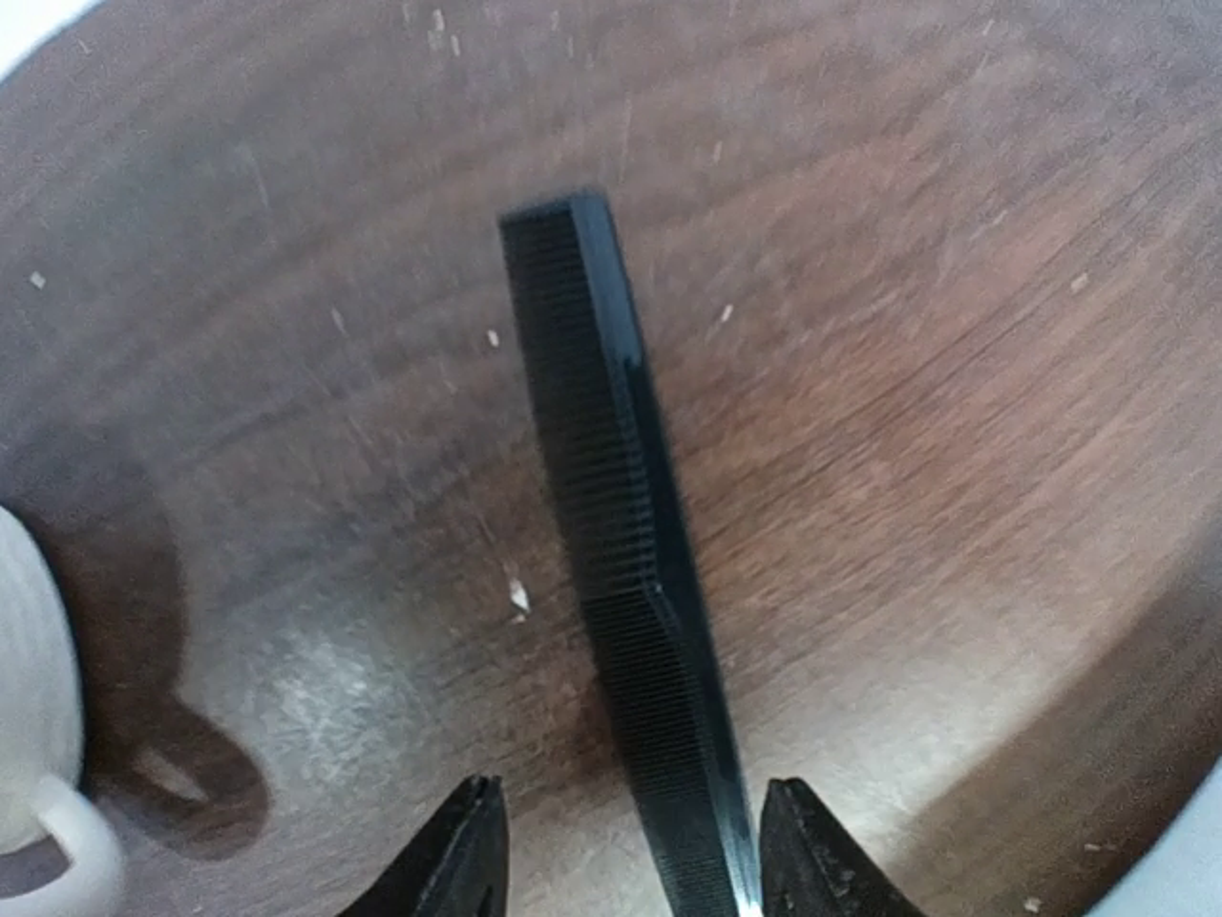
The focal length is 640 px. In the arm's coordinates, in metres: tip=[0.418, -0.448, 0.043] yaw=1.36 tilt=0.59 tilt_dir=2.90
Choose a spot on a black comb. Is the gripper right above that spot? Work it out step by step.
Black comb: at (587, 371)
Where the gripper would land: (631, 763)
Gap right in the image ≈ -0.010 m
Gap up in the image ≈ 0.080 m
Image right, in the arm's axes = (cos(yaw), sin(yaw)) = (cos(1.36), sin(1.36)) = (0.209, 0.978)
Image up, in the arm's axes = (-sin(yaw), cos(yaw)) = (-0.978, 0.209)
Move = gap right × image right + gap up × image up = -0.010 × (0.209, 0.978) + 0.080 × (-0.978, 0.209) = (-0.080, 0.007) m
Target = tip + move = (0.418, -0.448) + (-0.080, 0.007) = (0.338, -0.441) m
Length of the move = √((-0.080)² + 0.007²) = 0.080 m
Lined up (within 0.02 m)? 0.080 ≥ 0.02, so no
